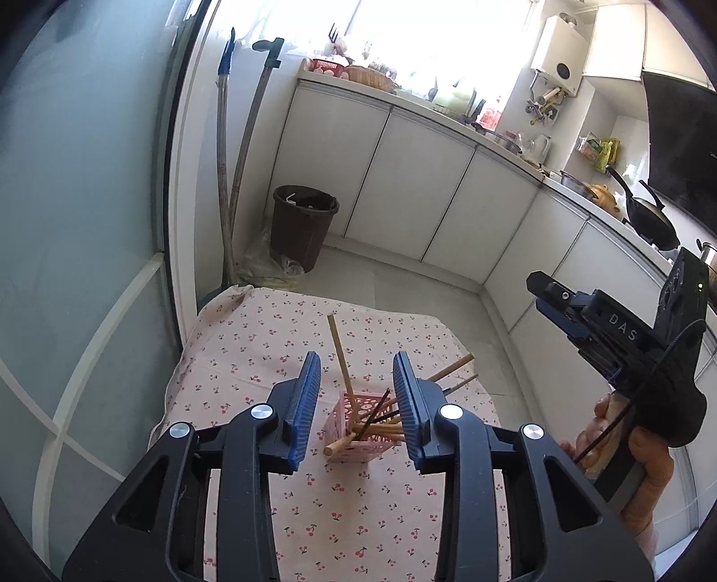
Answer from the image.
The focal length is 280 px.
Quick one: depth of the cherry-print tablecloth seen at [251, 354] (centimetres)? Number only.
46
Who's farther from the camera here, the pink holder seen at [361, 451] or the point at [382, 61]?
point at [382, 61]
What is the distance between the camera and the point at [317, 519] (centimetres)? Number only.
27
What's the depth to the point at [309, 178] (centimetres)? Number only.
112
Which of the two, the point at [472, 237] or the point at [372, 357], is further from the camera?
point at [472, 237]
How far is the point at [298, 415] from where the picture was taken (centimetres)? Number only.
8
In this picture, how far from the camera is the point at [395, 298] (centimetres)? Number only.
122
